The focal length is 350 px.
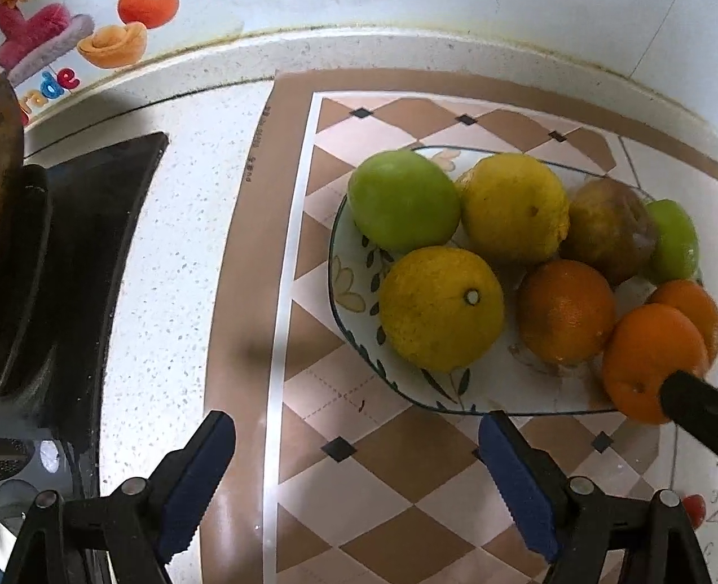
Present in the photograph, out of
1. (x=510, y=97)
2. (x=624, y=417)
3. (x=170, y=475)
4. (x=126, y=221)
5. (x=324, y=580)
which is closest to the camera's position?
(x=170, y=475)

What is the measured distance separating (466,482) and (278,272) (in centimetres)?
16.8

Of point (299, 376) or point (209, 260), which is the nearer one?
point (299, 376)

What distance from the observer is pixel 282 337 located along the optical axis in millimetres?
198

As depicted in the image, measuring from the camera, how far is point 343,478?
0.171 metres

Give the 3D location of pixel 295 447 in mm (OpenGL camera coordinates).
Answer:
(-36, -87, -177)

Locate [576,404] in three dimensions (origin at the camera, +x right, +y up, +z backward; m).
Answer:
(0.117, -0.058, -0.152)

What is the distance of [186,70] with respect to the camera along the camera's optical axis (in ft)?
0.830

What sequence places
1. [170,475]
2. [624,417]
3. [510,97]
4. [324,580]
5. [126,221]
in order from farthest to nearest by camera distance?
[510,97]
[126,221]
[624,417]
[324,580]
[170,475]

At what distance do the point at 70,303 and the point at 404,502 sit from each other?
0.286 metres

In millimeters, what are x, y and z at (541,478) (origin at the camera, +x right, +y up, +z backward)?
(47, -46, -70)

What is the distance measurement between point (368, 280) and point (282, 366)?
69 millimetres

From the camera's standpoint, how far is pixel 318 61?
0.260 m

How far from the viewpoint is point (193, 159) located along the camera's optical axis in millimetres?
248

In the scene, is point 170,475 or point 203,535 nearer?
point 170,475

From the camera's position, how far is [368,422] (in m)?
0.181

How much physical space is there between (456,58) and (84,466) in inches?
17.55

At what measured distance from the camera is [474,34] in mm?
227

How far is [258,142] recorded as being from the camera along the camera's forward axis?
24.5cm

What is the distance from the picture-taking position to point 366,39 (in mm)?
238

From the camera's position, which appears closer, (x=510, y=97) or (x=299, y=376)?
(x=299, y=376)

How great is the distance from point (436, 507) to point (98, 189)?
366 millimetres

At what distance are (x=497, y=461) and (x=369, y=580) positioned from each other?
13.3cm
